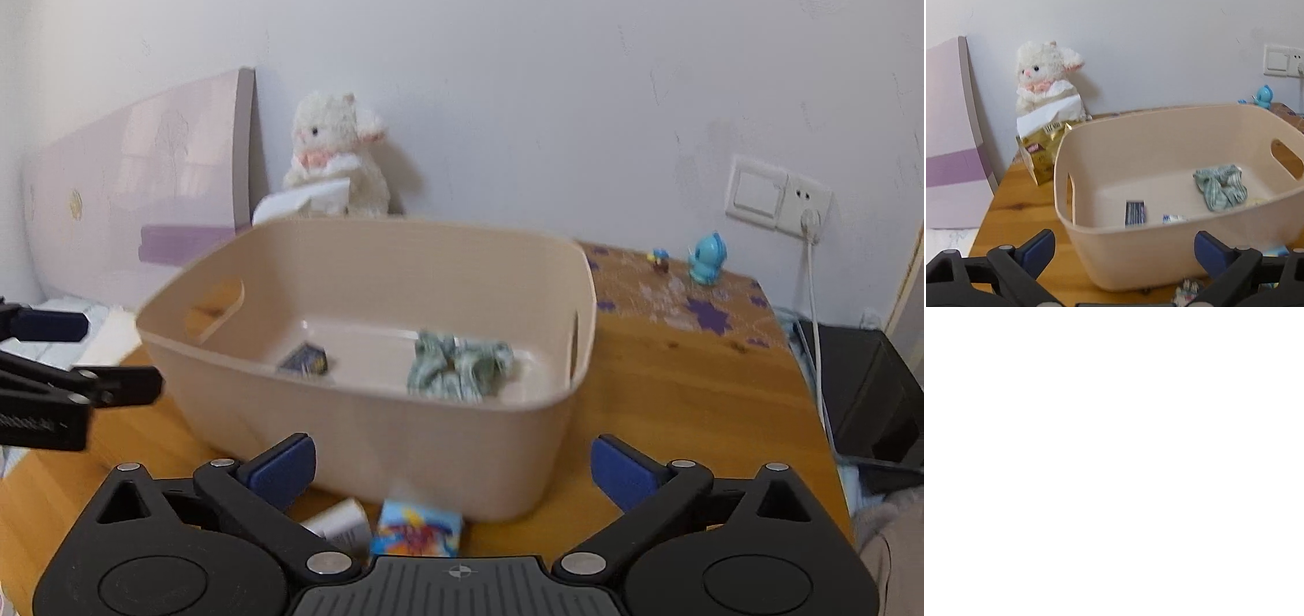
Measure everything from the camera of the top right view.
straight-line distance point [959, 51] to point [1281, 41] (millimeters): 857
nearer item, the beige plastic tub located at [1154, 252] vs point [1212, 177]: beige plastic tub located at [1154, 252]
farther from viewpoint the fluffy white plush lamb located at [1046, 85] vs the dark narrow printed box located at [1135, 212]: fluffy white plush lamb
